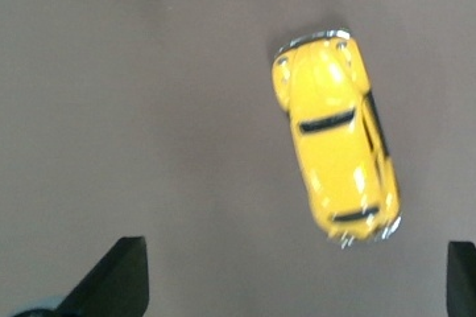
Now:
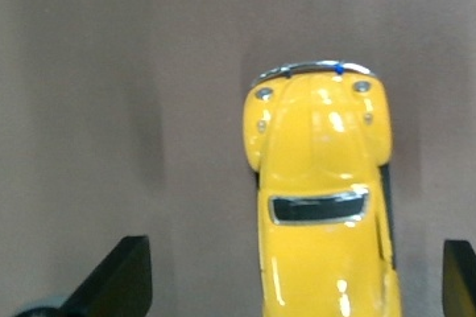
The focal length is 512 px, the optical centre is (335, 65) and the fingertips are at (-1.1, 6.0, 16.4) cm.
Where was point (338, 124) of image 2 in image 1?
[330, 70]
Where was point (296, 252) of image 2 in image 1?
[318, 153]
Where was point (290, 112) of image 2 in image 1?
[300, 69]
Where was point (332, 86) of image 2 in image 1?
[324, 48]
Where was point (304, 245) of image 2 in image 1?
[323, 147]
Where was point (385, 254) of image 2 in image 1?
[375, 145]
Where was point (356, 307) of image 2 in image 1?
[364, 181]
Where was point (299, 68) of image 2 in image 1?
[303, 40]
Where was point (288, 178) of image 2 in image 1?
[306, 109]
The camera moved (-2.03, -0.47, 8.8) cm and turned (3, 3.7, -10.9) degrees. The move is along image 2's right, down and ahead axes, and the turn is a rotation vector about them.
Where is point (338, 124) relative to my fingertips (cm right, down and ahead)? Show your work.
In image 1: (330, 70)
Lens distortion: small
Corrected for the turn = (330, 70) rotated by (-3, -3.7, 10.9) degrees = (294, 93)
Shift in x = 294 - 338 = -44 px
Pixels from centre = 294 - 335 = -41 px
Depth = (focal length * move right - pixels from centre * move ahead) / shift = (512 * (-2.03) - (-41) * 8.8) / (-44) = (-1039.36 - (-360.8)) / (-44) = -678.56 / (-44) = 15.4 cm
Right of the camera = (x - centre x) * depth / focal length = (338 - 335) * 15.4 / 512 = 0.1 cm
Down from the camera = (y - centre y) * depth / focal length = (124 - 65) * 15.4 / 512 = 1.8 cm
From the fingertips = (right, down, depth) - fingertips = (0.1, 1.8, 15.4) - (-1.1, 6.0, 16.4) = (1.2, -4.2, -1.0) cm
If I closed now, would that point be between the fingertips? no
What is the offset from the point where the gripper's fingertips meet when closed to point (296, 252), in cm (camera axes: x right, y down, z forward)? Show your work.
In image 1: (318, 153)
Lens distortion: small
Corrected for the turn = (318, 153) rotated by (-3, -3.7, 10.9) degrees = (265, 173)
Shift in y = 173 - 252 = -79 px
Pixels from centre = 173 - 65 = 108 px
Depth = (focal length * move down - pixels from centre * move ahead) / shift = (512 * (-0.47) - 108 * 8.8) / (-79) = (-240.64 - 950.4) / (-79) = -1191.04 / (-79) = 15.1 cm
Right of the camera = (x - centre x) * depth / focal length = (296 - 335) * 15.1 / 512 = -1.2 cm
Down from the camera = (y - centre y) * depth / focal length = (252 - 65) * 15.1 / 512 = 5.5 cm
From the fingertips = (right, down, depth) - fingertips = (-1.2, 5.5, 15.1) - (-1.1, 6.0, 16.4) = (-0.1, -0.5, -1.3) cm
If I closed now, would that point be between the fingertips? yes
